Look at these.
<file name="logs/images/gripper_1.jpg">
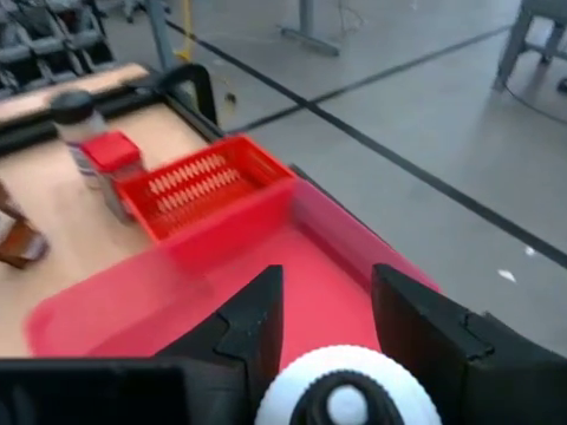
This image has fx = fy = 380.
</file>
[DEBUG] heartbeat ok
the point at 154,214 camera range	42.7 cm
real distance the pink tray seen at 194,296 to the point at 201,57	292.7 cm
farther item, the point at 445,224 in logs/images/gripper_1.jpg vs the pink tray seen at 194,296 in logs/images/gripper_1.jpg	The point at 445,224 in logs/images/gripper_1.jpg
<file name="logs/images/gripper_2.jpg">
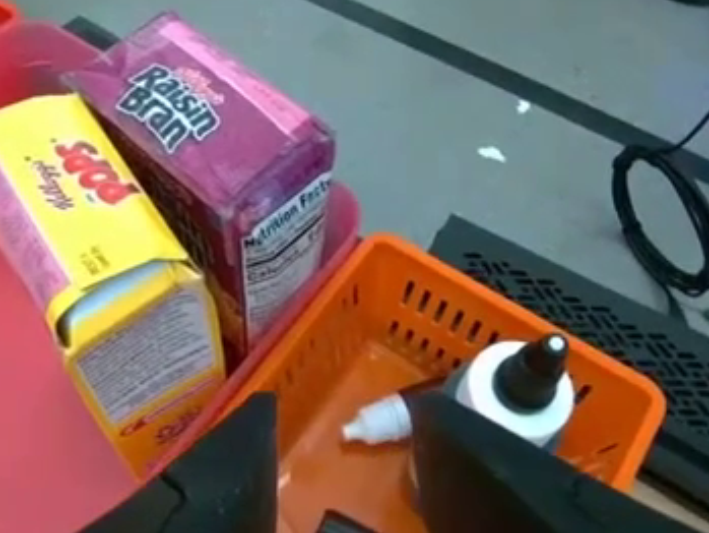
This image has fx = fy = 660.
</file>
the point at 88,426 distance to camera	25.3 cm
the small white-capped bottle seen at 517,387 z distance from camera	16.6 cm
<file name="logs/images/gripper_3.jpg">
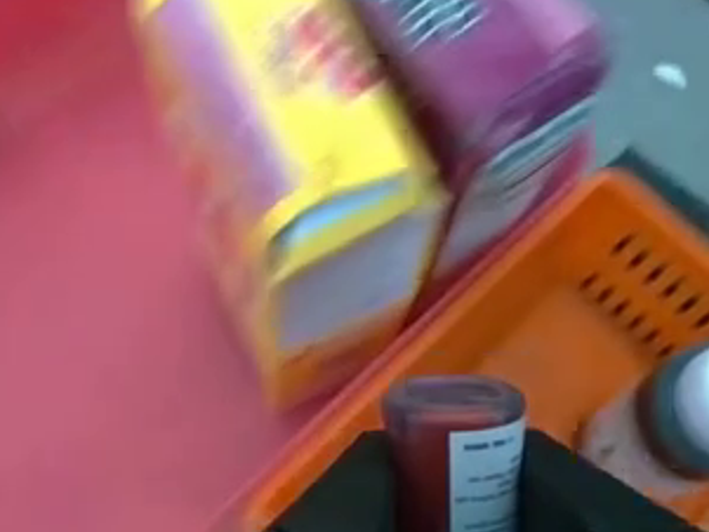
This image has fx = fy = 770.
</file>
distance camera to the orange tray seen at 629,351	26.7 cm
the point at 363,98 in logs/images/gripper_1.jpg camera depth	236.6 cm
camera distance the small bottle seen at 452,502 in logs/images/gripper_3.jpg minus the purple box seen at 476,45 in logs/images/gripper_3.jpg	-7.8 cm
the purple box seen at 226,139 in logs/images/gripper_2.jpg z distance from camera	17.3 cm
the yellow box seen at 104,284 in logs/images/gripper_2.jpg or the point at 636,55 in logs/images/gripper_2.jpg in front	The yellow box seen at 104,284 in logs/images/gripper_2.jpg
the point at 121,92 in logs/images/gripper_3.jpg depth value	30.7 cm
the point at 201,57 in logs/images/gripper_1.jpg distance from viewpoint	293.6 cm
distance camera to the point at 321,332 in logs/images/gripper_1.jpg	32.5 cm
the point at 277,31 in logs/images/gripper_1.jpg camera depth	324.9 cm
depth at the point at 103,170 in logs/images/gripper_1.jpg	37.5 cm
